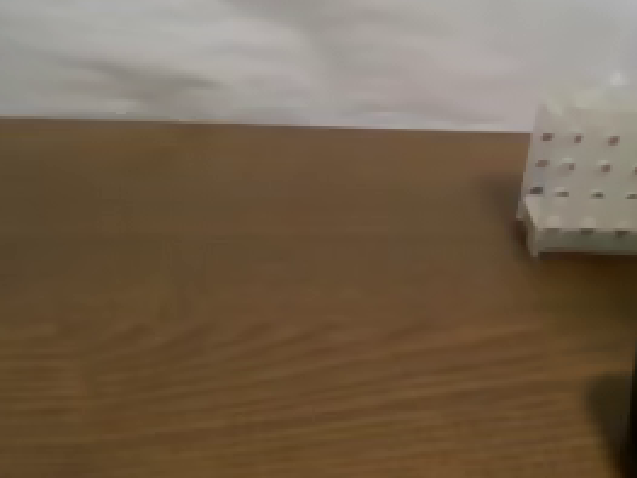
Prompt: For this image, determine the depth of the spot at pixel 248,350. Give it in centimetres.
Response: 39.3 cm

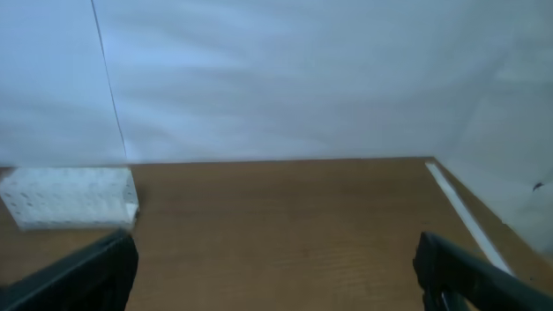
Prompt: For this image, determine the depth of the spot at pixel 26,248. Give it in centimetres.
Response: 44.5 cm

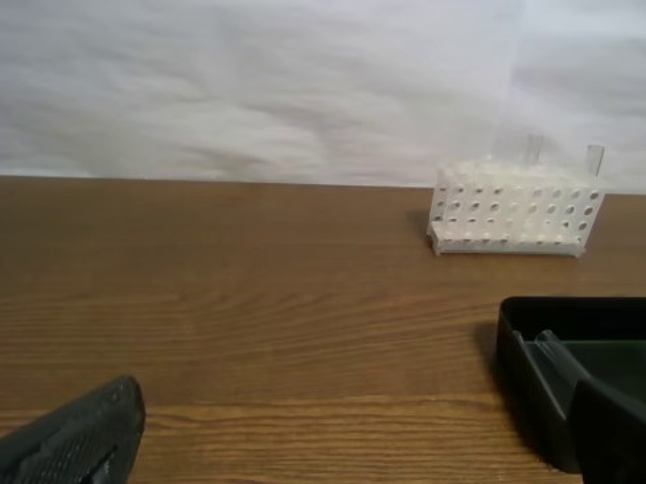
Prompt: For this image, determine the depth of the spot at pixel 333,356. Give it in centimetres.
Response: 34.3 cm

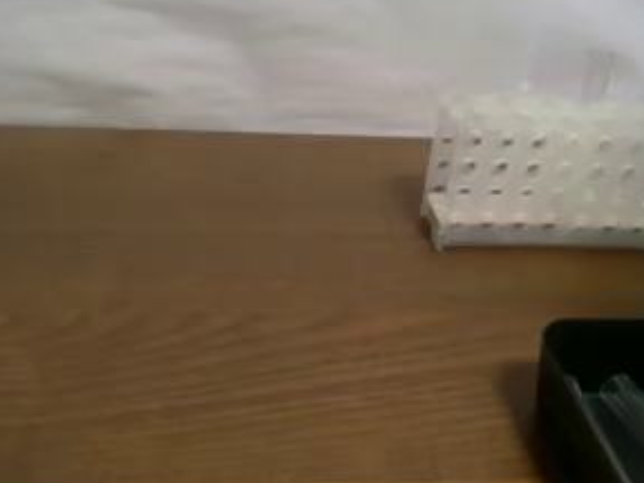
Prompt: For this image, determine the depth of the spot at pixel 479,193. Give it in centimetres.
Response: 48.0 cm

